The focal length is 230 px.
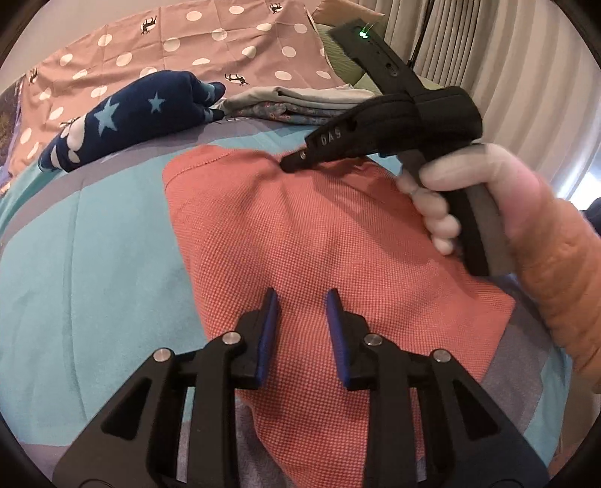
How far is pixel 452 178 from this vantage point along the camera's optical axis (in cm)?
11.1

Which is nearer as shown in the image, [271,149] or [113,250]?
[113,250]

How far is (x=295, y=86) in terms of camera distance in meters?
0.737

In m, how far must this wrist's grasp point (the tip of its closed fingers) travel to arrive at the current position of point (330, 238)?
0.040

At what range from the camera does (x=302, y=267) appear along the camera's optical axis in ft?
0.397

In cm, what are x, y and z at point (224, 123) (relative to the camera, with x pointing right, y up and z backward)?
(-11.2, 16.8, -29.5)

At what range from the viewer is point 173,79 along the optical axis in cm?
21.1

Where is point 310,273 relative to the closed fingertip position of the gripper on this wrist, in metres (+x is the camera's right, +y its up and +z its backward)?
(0.005, 0.016, 0.011)

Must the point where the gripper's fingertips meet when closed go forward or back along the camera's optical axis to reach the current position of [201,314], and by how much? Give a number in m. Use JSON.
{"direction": "back", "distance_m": 0.032}

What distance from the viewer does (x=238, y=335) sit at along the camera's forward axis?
78 millimetres

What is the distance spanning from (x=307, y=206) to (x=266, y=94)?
0.216 metres

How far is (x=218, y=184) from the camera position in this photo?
0.487 feet

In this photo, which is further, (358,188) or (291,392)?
(358,188)

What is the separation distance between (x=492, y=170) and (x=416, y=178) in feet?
0.191

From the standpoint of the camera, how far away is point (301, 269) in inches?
4.74

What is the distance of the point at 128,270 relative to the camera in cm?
12.4

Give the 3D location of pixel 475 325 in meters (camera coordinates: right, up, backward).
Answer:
(0.112, -0.056, -0.110)

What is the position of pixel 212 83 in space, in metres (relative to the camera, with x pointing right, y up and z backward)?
(-0.163, 0.284, -0.332)

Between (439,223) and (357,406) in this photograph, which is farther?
(439,223)

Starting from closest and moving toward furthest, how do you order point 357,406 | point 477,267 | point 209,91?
point 357,406
point 477,267
point 209,91

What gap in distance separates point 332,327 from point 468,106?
0.133m

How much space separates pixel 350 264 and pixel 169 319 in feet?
0.352

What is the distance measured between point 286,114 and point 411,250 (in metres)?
0.247

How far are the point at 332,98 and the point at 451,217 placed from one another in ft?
0.898

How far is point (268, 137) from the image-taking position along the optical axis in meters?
0.269

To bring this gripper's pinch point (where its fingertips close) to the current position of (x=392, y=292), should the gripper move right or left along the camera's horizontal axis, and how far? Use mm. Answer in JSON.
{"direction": "right", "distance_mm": 49}

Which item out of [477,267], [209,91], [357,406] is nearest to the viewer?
[357,406]
